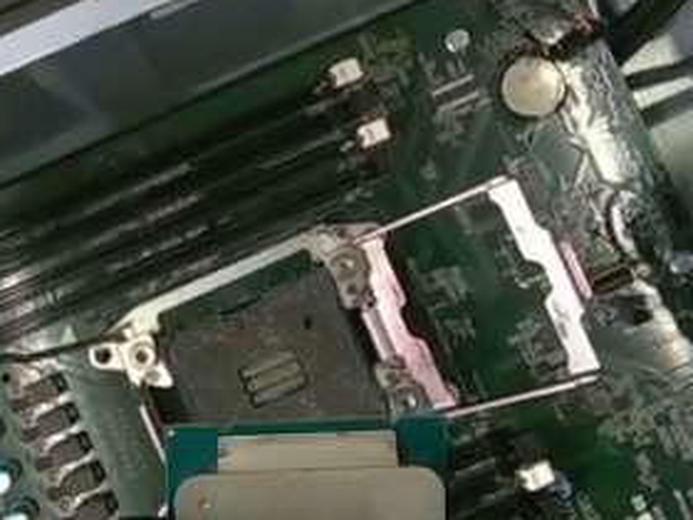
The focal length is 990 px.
Roughly how far is the cpu cover at x=496, y=283 from the spot at pixel x=25, y=340 in the actual scene? (in cm) Format: JSON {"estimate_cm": 15.2}
From this vantage point, how far off is the cpu cover at x=496, y=283? (in cm) Format: JSON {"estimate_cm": 32.2}
Find the depth of the spot at pixel x=174, y=201. (in cm) Format: JSON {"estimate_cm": 31.2}
Less than 70 cm between the lens and the spot at pixel x=486, y=48? Format: JSON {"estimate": true}
Tell me the distance from the viewpoint to the spot at pixel x=540, y=65. (in cm) Format: JSON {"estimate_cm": 31.7}
